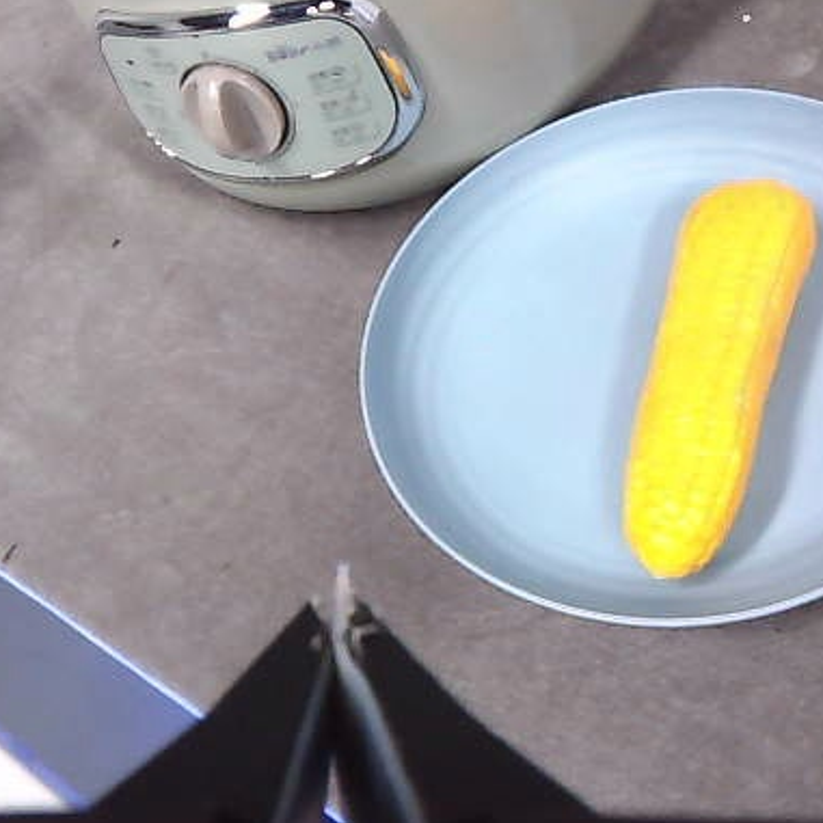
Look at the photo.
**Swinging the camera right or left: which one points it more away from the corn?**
Left.

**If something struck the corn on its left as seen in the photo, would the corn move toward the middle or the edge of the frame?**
The edge.

